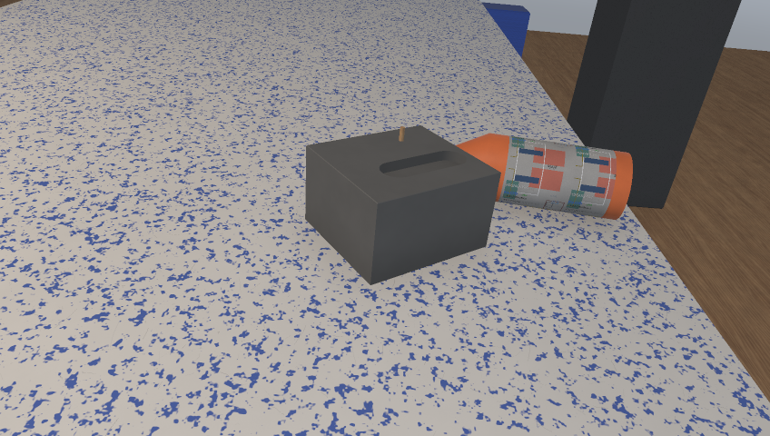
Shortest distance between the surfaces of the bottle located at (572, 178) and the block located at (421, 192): 0.7 centimetres
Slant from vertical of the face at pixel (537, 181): 12°
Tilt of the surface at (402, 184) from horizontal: 0°
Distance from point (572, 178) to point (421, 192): 18.4 centimetres
